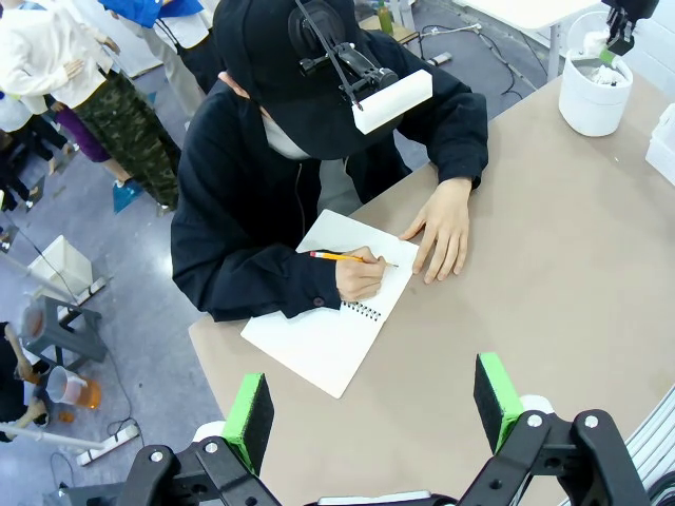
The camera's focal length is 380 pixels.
Input: What distance separates the spot at <309, 281> from the bin at pixel <594, 94>? (Unit: centimetres) Answer in a sentence.
Output: Going straight from the spot at <309, 281> to the bin at pixel <594, 94> covers 60.1cm.
Input: How much distance separates the camera from the spiral notebook at pixel <327, 327>? (Unit: centimetres) Answer in a sentence.
Output: The range from the camera to the spiral notebook at pixel <327, 327> is 60.1cm.
Input: Tell me if the bin at pixel <594, 94> is beyond 22cm from the camera.
Output: yes
Input: distance camera the brown table at pixel <550, 263>
(Unit: centimetres) Answer in a sentence.
Output: The brown table at pixel <550, 263> appears at a camera distance of 54.7cm.
Input: Please give distance of the spiral notebook at pixel <327, 327> from the pencil at pixel <341, 257>. (Unit: centimetres) Answer in a sentence.
Output: The real-world distance between the spiral notebook at pixel <327, 327> and the pencil at pixel <341, 257> is approximately 11.5cm.
Input: What distance separates the pencil at pixel <341, 257> from the camera? (Unit: centimetres) Answer in a sentence.
Output: The photo places the pencil at pixel <341, 257> at a depth of 57.7cm.
Input: What's the distance from my viewpoint to the spot at <70, 19>? (Unit: centimetres) Answer in a sentence.
Output: From the viewpoint of this photo, the spot at <70, 19> is 108.2cm away.
